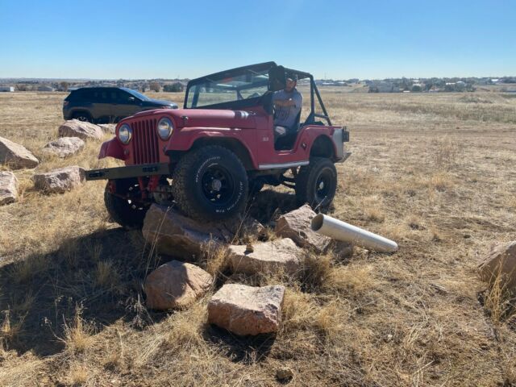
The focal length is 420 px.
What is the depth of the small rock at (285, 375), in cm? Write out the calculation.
Opposite edges: (275, 375), (293, 375)
True span ≈ 13.0 cm
Span in the image = 293 - 275 = 18 px
Distance from the camera = focal length · true span / span in the image = 420 · 13.0 / 18 = 303.3 cm
